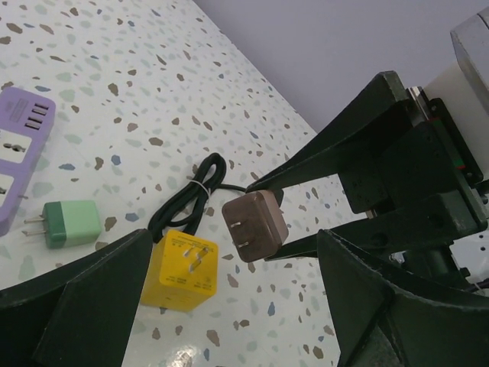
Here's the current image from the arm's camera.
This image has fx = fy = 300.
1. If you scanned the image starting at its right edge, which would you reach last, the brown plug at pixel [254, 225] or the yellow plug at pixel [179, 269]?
The yellow plug
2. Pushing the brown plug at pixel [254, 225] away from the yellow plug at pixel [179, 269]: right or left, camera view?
Right
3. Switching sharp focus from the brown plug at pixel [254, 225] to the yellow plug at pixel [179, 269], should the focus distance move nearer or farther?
Farther
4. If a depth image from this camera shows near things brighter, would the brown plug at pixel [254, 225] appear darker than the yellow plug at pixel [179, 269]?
No
